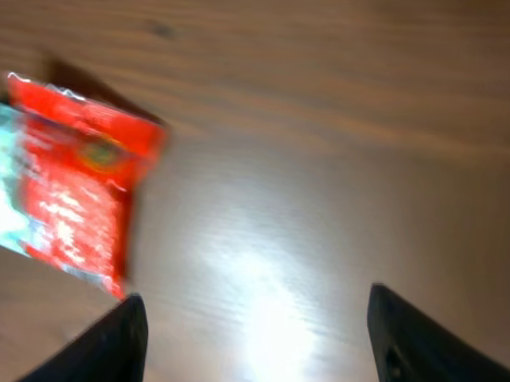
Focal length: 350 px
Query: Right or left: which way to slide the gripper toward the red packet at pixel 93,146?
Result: left
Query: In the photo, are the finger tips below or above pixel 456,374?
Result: above
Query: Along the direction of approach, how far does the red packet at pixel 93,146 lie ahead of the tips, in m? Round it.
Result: 0.18 m
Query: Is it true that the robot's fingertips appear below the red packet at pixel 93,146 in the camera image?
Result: yes
